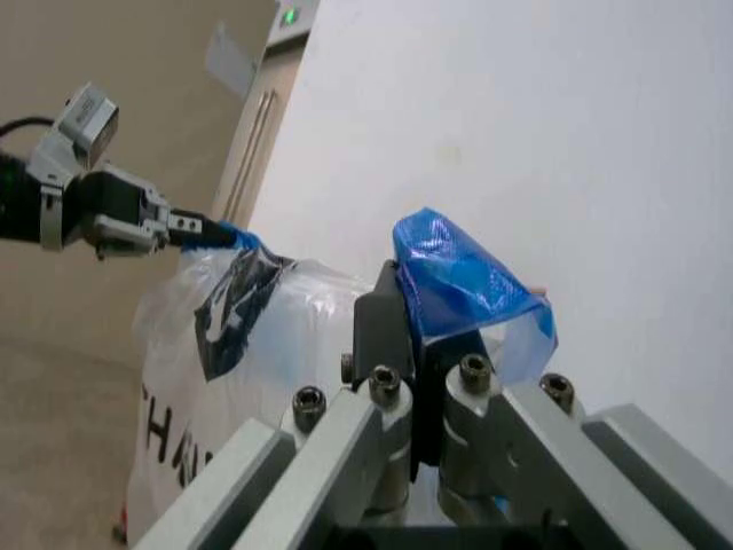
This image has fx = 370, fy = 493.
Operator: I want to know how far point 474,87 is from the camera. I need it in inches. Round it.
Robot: 27 inches
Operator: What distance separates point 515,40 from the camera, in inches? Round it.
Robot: 25 inches
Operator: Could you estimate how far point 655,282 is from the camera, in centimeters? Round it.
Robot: 43 centimeters
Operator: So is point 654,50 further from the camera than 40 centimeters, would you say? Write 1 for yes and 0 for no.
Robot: 1
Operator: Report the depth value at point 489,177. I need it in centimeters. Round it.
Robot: 61 centimeters
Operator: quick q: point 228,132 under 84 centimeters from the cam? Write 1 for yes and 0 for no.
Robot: 0
